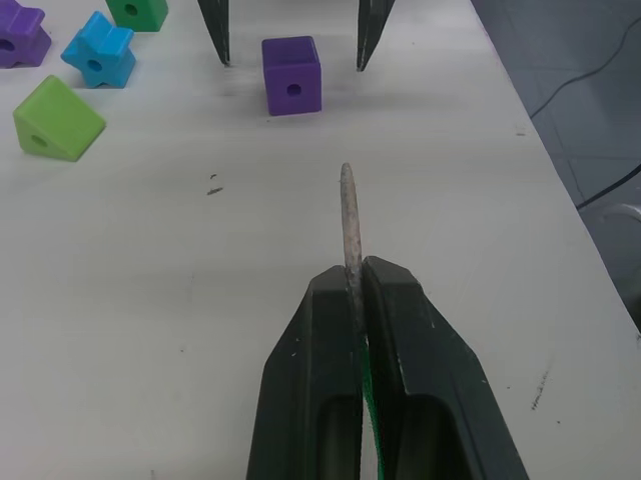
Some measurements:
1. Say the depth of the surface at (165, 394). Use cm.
14
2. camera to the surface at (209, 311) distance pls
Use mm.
152
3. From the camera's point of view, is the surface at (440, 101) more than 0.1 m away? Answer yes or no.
Yes.
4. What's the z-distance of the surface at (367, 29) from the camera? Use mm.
194
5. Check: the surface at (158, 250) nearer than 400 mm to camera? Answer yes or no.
Yes.
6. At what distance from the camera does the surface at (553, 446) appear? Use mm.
124
